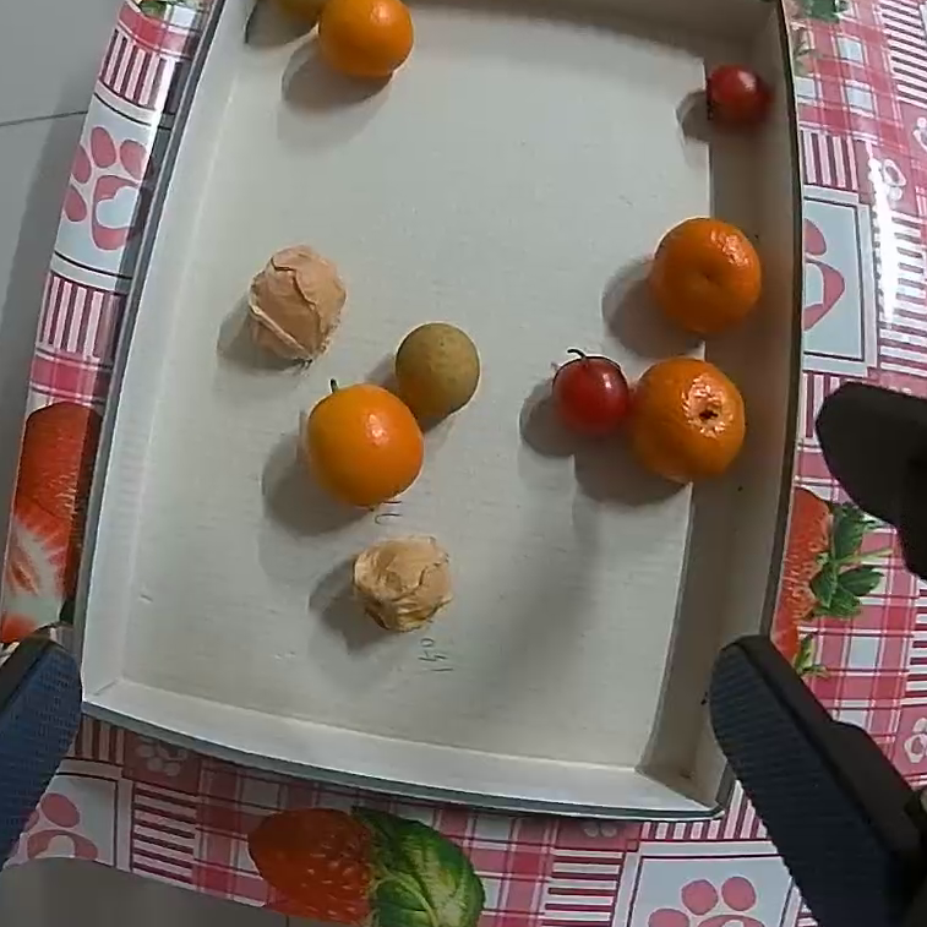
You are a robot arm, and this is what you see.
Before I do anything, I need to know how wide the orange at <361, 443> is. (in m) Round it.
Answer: 0.03 m wide.
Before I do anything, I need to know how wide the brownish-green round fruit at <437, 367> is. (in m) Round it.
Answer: 0.03 m wide.
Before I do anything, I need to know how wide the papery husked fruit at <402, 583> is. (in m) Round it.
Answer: 0.03 m wide.
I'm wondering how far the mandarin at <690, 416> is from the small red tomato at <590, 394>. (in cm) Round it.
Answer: ~3 cm
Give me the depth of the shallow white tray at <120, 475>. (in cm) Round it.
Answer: It's 23 cm away.
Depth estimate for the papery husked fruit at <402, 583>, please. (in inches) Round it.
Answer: Somewhere near 8 in.
